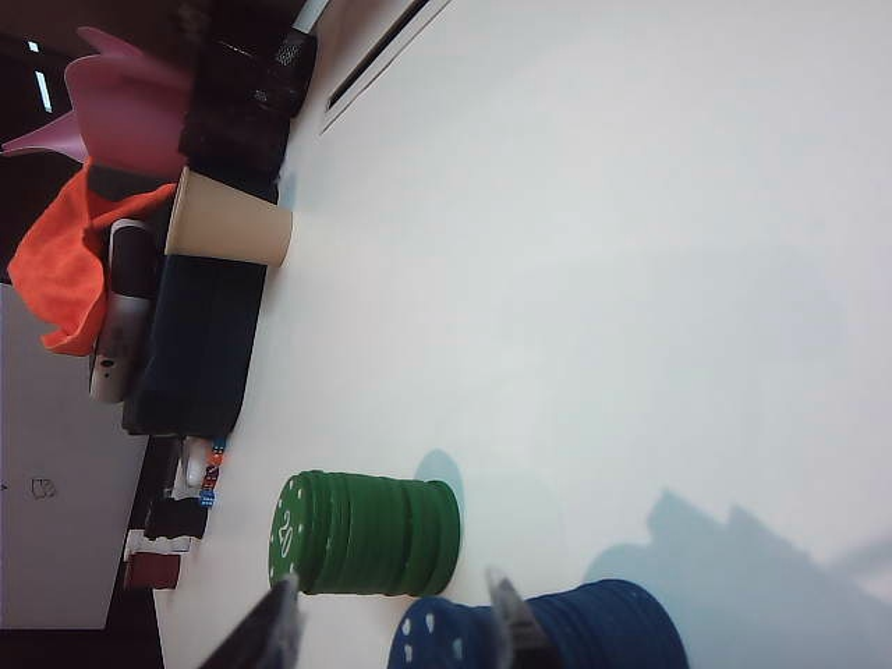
Prompt: Between the chip and the paper cup, which is at greater depth?
Response: Between the chip and the paper cup, the object deeper in the scene is the paper cup.

Prompt: Width of the paper cup please.
Response: The paper cup has a width of 5.9 centimetres.

